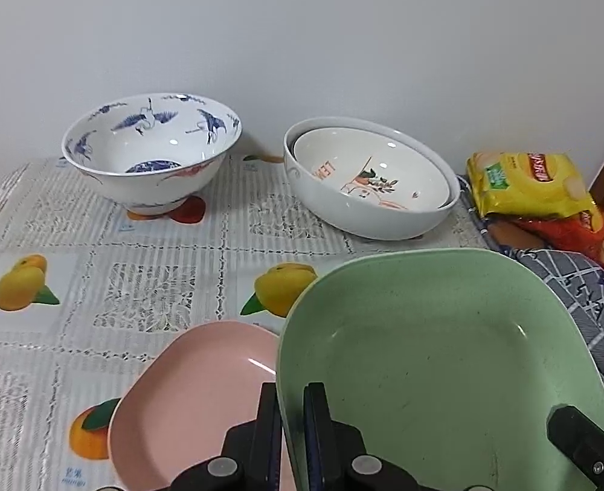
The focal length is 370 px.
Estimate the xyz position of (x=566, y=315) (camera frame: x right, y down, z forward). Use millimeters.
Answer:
(125, 28, 141)

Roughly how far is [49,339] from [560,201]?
0.582m

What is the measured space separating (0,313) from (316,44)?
0.433 meters

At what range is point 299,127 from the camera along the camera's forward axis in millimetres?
416

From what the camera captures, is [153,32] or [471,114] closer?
[153,32]

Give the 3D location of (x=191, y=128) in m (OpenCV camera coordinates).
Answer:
(-0.126, -0.140, 0.406)

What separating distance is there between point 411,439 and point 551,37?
0.568m

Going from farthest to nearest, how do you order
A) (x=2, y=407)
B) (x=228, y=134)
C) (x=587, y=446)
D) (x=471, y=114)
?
(x=471, y=114) → (x=228, y=134) → (x=2, y=407) → (x=587, y=446)

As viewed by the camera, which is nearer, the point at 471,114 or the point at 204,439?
the point at 204,439

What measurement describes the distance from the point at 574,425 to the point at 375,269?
114 millimetres

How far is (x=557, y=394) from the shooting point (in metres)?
0.133

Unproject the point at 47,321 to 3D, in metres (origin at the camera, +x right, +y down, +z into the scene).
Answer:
(-0.207, 0.055, 0.246)

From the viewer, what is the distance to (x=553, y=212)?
414mm

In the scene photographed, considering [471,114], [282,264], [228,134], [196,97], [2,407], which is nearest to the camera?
[2,407]

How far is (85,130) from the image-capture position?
335 mm

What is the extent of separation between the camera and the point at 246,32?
379 mm

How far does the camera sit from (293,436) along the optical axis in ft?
0.332

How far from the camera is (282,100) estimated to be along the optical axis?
0.441 m

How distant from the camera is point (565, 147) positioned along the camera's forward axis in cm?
51.8

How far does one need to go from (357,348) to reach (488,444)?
72 millimetres

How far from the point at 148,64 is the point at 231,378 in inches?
14.41

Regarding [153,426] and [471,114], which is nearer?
[153,426]

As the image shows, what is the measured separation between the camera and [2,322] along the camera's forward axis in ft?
0.768
